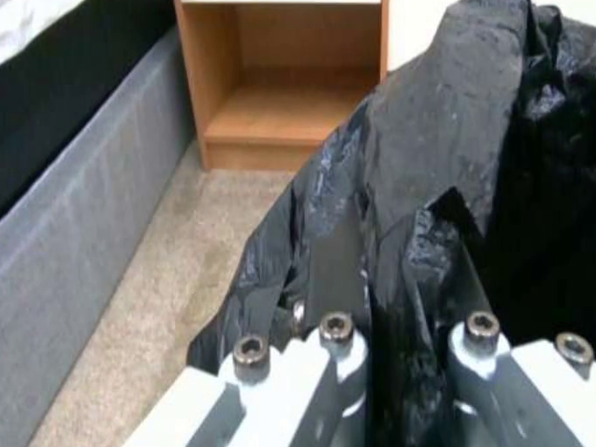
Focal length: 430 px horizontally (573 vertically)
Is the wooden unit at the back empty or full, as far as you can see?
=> Empty
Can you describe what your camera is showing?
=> My gripper is at a crumpled black plastic bag above a beige carpeted floor, with an open-fronted wooden unit behind it and a grey upholstered side on the left.
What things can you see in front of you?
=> Black plastic bag, wooden cabinet, grey bed-like base, carpet, gripper fingers
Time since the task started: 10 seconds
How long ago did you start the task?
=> 10 seconds ago
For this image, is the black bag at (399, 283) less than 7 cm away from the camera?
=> no
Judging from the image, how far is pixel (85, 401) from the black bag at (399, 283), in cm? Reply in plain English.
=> Straight-line distance, pixel (85, 401) to the black bag at (399, 283): 61.2 cm.
